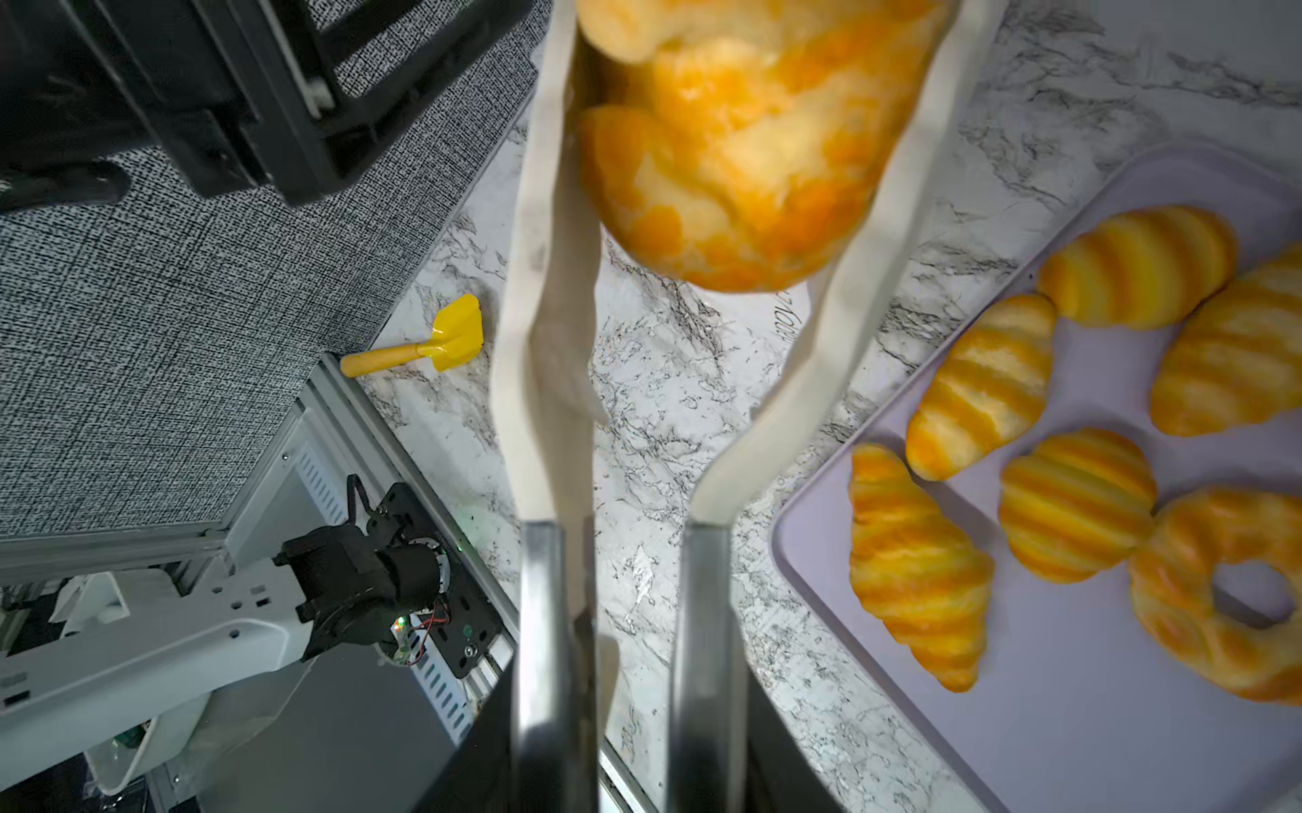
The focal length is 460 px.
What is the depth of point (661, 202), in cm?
7.7
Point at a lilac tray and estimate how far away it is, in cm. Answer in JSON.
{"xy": [1087, 723], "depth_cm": 27.9}
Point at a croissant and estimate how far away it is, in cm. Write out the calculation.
Pixel: (919, 571)
Edge pixels: (867, 610), (957, 527)
Apparent span = sqrt((957 - 867)^2 + (610 - 527)^2) = 122 px
Real span ≈ 7.7 cm
Distance = focal length * real span / apparent span = 460 * 7.7 / 122 = 29.0 cm
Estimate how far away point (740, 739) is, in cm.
6.1
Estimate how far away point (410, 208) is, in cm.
57.7
